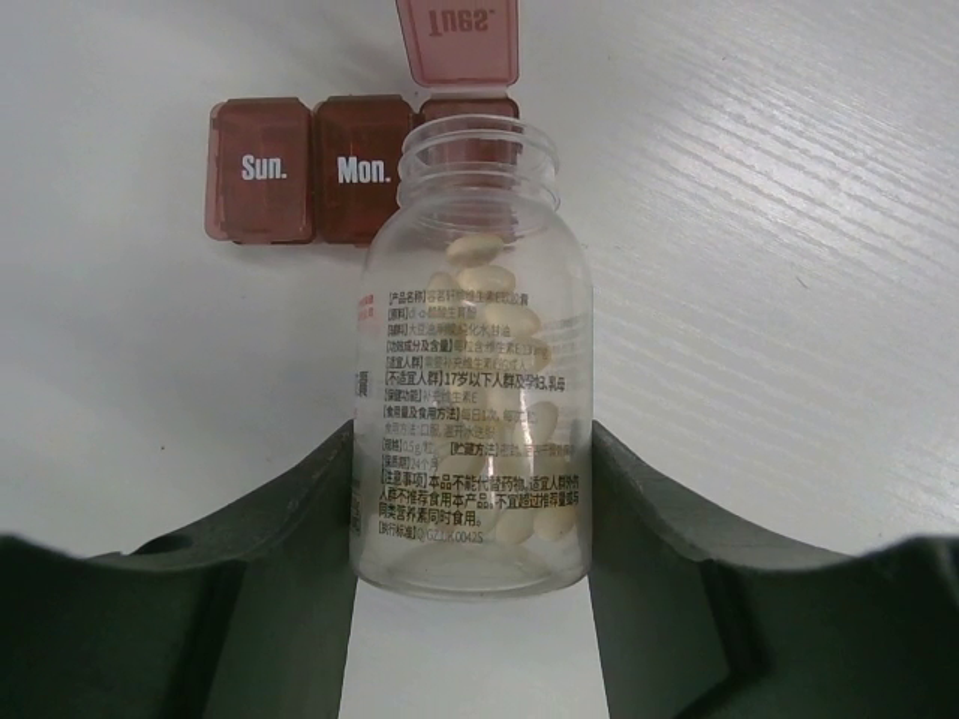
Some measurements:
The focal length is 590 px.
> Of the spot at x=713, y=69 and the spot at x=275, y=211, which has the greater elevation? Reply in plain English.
It's the spot at x=275, y=211.
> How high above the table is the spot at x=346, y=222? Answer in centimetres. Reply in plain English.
Its height is 2.3 centimeters.
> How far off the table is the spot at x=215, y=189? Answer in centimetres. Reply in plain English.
It's 2.7 centimeters up.
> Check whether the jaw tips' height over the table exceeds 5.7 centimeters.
nope
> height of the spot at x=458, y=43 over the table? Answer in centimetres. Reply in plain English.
Its height is 3.4 centimeters.
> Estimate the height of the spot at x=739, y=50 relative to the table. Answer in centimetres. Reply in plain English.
It's 0.0 centimeters up.
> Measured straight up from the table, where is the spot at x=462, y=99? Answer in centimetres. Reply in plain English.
Its height is 2.0 centimeters.
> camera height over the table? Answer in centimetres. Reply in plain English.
The camera is at 18.5 centimeters.
